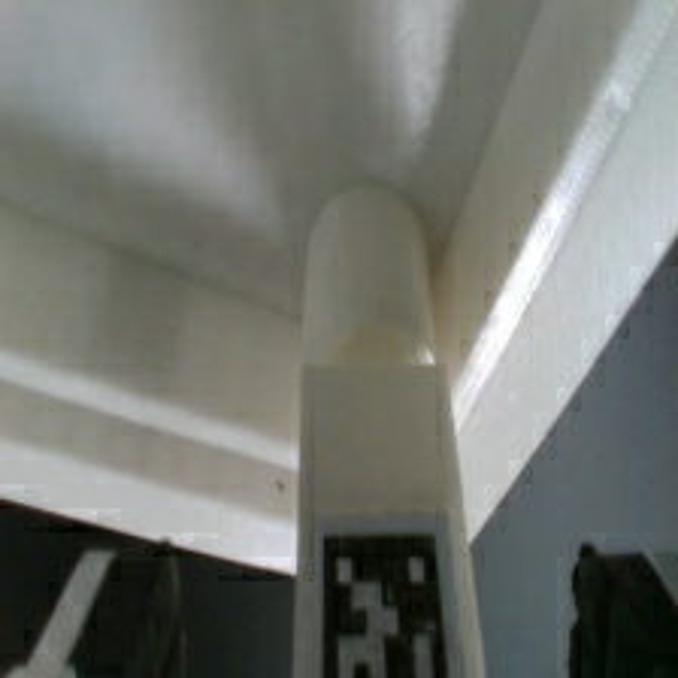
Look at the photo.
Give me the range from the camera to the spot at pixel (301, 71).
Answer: 0.104 m.
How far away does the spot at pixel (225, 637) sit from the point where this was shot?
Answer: 0.233 m.
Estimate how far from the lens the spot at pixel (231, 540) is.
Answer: 0.138 m.
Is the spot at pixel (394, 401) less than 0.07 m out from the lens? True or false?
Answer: False.
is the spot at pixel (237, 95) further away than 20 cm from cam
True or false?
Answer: False.
